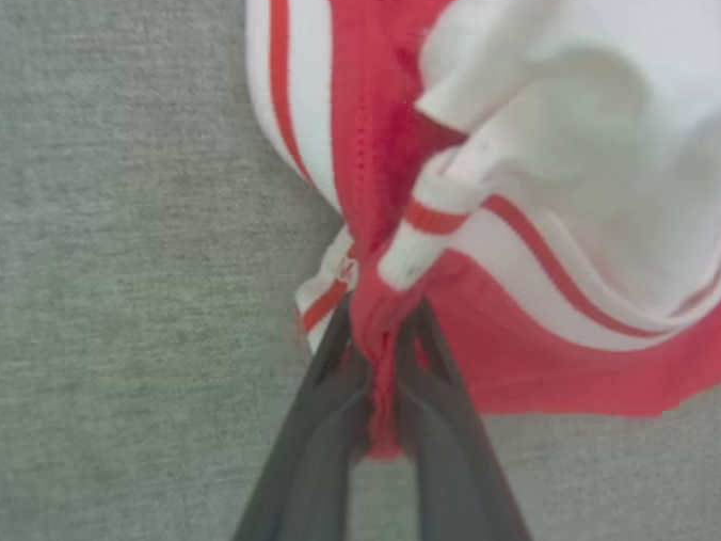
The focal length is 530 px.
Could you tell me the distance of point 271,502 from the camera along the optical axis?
2.45 inches

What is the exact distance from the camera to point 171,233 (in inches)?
4.61

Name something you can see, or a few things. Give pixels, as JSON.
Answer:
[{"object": "folded white sleeve", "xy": [609, 112]}]

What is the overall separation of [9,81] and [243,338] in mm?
72

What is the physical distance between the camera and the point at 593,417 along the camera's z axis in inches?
5.58

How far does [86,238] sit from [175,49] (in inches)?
1.78

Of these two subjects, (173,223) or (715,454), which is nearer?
(173,223)

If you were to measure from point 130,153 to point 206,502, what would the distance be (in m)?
0.079

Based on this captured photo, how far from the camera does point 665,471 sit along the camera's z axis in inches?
5.83

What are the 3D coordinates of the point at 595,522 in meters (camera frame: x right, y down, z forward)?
(0.067, 0.072, 0.145)

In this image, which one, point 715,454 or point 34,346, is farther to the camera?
point 715,454

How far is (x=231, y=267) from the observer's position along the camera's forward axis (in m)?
0.119

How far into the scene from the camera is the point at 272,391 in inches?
4.81

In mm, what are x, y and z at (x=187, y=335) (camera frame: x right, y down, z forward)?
(-38, 14, 118)

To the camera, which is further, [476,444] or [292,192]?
[292,192]

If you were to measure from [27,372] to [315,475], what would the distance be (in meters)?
0.079

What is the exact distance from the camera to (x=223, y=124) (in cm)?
11.9

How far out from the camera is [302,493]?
0.063 metres
